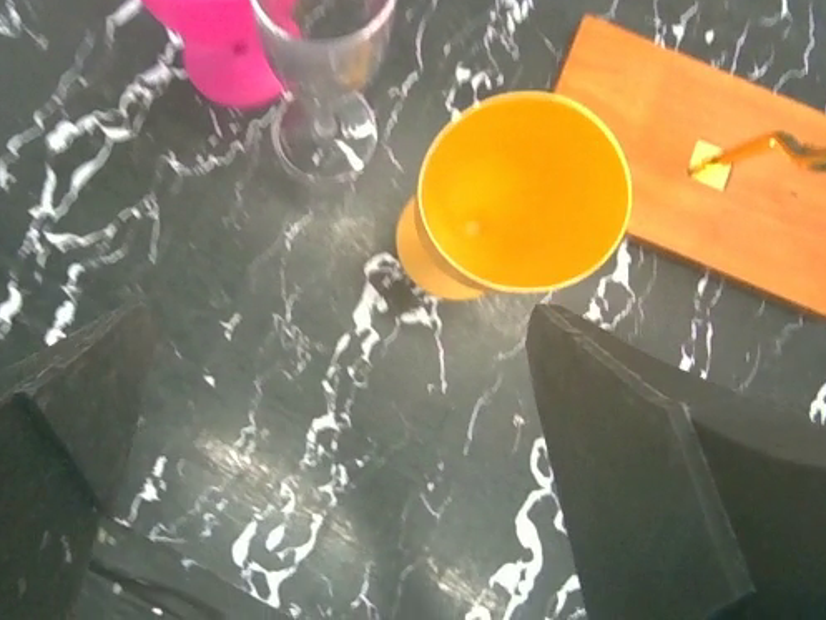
Operator: camera to the wooden block distance pls
Measure in cm.
Robot: 43.6 cm
Operator: The wooden block sideways from the fingers: how far, in cm?
Robot: 26.5 cm right
